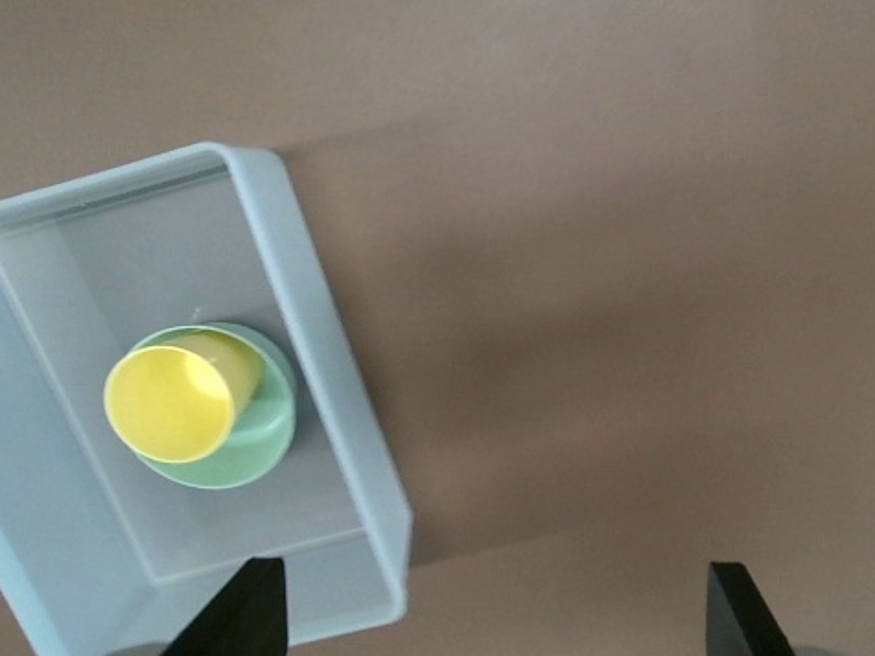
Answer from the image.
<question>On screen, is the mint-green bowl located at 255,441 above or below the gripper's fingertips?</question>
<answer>Above.</answer>
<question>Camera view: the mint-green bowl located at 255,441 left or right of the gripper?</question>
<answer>left</answer>
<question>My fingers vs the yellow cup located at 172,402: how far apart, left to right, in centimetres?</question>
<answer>21.8 to the left</answer>
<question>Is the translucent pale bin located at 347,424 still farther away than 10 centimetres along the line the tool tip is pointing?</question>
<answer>Yes.</answer>
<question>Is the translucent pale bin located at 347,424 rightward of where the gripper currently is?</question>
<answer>No.</answer>
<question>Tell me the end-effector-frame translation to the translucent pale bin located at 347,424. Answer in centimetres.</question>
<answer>11.4 to the left, 3.9 down, 27.9 forward</answer>
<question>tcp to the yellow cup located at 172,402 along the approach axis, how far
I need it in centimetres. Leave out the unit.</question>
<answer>26.9</answer>
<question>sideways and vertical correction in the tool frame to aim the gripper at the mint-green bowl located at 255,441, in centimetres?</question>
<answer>19.0 to the left, 6.1 down</answer>
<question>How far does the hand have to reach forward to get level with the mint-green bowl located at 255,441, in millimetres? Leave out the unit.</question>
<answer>319</answer>
